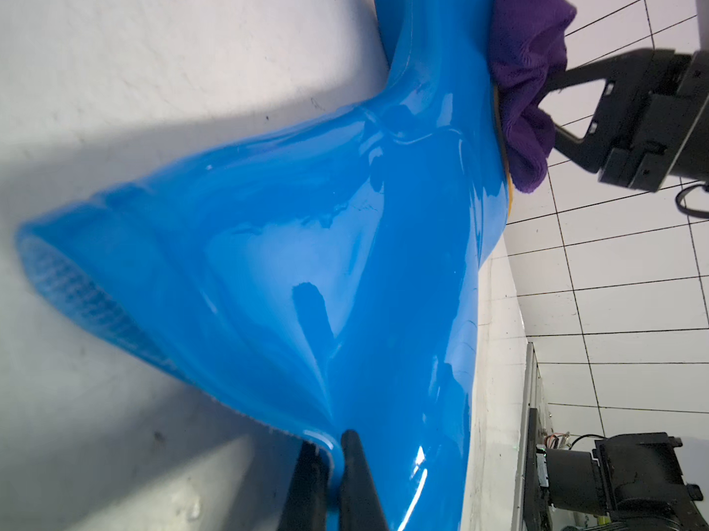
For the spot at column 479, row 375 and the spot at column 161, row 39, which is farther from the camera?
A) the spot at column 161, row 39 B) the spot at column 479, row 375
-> B)
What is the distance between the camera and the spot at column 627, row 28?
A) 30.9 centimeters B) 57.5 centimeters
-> B)
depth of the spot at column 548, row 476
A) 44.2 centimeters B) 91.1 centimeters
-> A)
